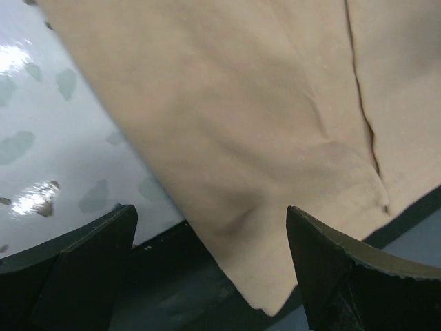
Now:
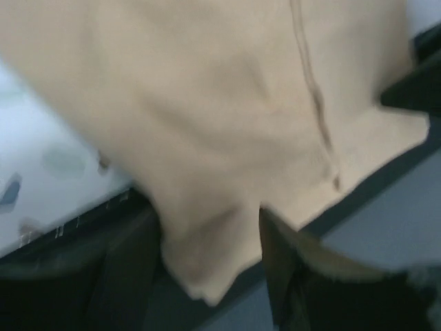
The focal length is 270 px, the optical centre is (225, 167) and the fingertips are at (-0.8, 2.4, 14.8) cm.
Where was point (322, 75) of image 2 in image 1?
[376, 113]
